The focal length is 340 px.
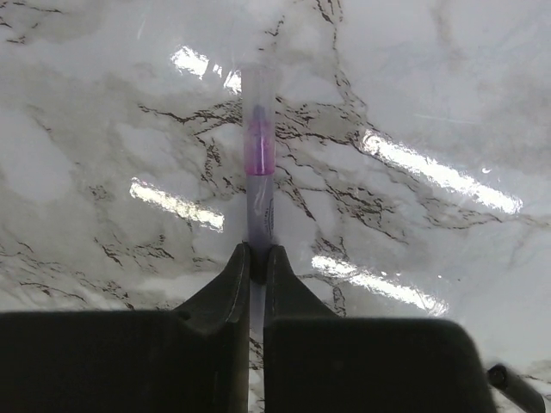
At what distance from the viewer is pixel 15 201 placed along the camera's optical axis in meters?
0.146

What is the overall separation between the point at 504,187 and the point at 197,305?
134 millimetres

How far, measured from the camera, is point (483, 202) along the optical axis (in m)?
0.144

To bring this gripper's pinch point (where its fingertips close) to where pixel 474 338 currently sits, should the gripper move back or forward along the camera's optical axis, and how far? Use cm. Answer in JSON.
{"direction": "forward", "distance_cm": 1.8}

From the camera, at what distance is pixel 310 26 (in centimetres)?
12.2

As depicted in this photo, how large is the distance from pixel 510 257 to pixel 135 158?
171 millimetres

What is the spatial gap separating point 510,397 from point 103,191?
0.222 meters

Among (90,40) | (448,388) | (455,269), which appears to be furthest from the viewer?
(455,269)

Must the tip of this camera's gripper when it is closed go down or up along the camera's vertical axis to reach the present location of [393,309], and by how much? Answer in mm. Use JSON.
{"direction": "down", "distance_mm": 29}

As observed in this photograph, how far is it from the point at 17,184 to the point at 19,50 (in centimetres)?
5.4

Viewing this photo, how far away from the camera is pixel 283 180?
0.464 feet

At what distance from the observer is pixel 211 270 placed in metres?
0.156

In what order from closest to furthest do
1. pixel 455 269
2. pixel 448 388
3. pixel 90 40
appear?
pixel 448 388, pixel 90 40, pixel 455 269

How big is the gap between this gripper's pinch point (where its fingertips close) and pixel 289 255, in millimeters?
12

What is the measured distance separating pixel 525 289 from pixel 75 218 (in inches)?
8.27

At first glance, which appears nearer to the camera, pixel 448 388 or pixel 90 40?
pixel 448 388

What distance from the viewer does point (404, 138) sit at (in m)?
0.135

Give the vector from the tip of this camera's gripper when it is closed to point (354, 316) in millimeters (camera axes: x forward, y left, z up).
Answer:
(13, -43, -32)

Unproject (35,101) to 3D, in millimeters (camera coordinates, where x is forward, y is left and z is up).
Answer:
(132, 96, 43)

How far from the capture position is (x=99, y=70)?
12.8cm

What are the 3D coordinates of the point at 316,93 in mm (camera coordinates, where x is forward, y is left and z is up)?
(130, -15, 45)

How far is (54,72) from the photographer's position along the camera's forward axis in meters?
0.128

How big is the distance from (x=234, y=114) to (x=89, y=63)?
0.058 metres

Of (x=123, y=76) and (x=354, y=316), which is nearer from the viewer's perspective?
(x=123, y=76)

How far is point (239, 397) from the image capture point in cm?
7.2

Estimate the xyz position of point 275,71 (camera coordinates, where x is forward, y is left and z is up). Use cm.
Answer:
(12.7, 0.1, 5.3)

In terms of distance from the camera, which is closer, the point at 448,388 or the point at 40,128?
the point at 448,388
